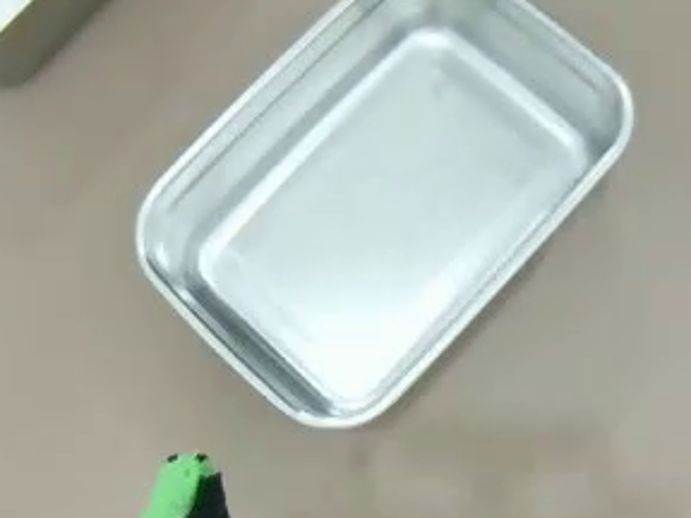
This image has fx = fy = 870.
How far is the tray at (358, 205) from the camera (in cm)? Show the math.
Physical size ≈ 13.1 cm
Edge pixels: (268, 73), (497, 288)
Size in the image = √((497 − 268)² + (288 − 73)²) = 314 px
Distance from the camera = focal length × physical size / size in the image = 870 × 13.1 / 314 = 36.3 cm
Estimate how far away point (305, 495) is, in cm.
35.8
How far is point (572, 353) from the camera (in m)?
0.371
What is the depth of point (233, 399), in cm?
36.7
